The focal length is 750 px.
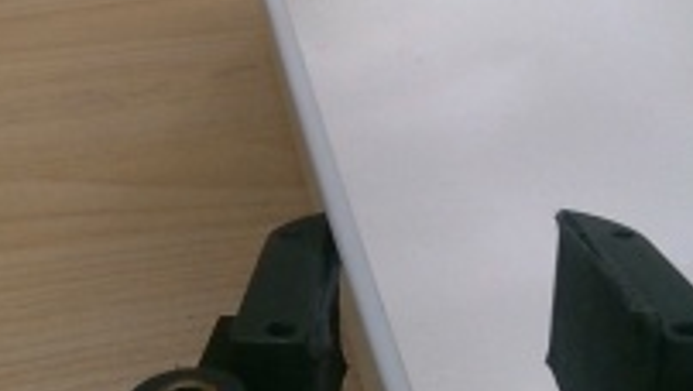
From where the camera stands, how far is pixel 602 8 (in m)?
0.254

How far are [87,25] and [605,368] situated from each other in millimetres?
207

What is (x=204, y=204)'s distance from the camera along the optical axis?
0.670ft

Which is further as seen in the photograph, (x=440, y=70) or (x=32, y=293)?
(x=440, y=70)

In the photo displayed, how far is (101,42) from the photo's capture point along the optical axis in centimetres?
23.7

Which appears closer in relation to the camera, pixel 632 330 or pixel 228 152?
pixel 632 330

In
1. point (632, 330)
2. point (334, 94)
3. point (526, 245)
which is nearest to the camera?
point (632, 330)

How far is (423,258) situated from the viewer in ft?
0.651

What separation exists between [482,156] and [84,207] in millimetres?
112

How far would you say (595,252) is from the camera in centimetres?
8.8

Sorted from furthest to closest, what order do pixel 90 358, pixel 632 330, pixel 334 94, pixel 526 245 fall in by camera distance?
pixel 334 94, pixel 526 245, pixel 90 358, pixel 632 330

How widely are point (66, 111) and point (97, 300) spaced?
2.51 inches

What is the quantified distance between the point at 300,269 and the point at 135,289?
0.375 feet

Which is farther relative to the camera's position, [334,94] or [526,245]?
[334,94]

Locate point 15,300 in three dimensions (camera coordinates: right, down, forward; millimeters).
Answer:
(-82, 26, 186)

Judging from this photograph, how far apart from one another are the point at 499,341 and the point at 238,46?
122mm

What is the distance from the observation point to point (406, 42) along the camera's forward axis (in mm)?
242

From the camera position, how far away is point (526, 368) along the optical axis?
18.2 centimetres

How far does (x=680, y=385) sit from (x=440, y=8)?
19.8 cm

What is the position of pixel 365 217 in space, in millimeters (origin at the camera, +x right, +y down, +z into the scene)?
(5, 6, 205)

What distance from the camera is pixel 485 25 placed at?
247 mm

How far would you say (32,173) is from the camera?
20.8 cm

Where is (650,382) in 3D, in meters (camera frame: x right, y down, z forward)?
(0.030, 0.019, 0.072)
